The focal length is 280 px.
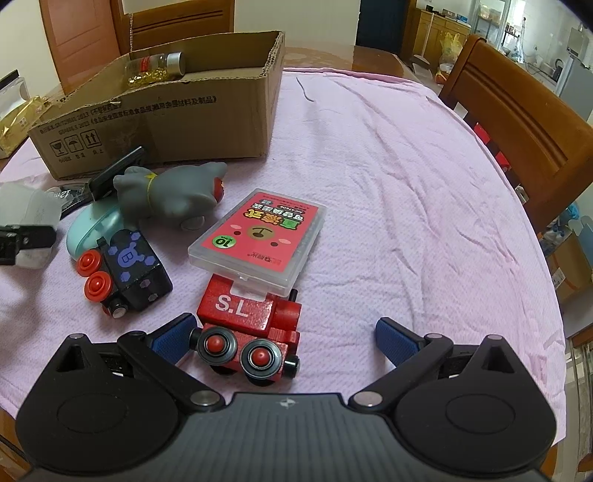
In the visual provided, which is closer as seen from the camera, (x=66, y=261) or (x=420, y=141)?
(x=66, y=261)

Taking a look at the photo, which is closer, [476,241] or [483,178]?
[476,241]

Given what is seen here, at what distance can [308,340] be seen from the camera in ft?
0.472

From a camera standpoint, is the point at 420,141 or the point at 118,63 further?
the point at 118,63

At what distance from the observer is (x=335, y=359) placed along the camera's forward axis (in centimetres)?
13.8

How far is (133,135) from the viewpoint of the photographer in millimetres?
188

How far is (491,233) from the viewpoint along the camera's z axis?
0.186m

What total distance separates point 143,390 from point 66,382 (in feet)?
0.084

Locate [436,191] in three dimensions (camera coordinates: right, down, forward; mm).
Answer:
(126, -54, 207)

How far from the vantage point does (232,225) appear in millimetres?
150

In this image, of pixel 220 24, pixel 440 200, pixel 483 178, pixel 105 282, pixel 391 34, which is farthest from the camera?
pixel 391 34

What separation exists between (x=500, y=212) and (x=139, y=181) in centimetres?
29.6

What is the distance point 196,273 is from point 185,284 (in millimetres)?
10

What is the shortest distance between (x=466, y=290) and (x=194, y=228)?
18.5cm

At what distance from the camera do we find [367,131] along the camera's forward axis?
0.255 metres

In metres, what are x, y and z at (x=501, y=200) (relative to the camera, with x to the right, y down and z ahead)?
(0.211, -0.053, 0.210)

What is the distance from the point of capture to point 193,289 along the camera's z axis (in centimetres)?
15.9

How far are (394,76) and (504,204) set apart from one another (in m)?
0.314

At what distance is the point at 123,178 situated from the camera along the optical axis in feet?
0.491

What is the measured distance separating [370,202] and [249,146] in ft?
0.343

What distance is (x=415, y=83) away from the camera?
0.353 metres

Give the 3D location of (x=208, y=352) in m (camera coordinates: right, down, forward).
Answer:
(-0.035, 0.043, 0.112)

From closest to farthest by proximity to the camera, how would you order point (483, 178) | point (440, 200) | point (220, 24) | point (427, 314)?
point (427, 314), point (440, 200), point (483, 178), point (220, 24)
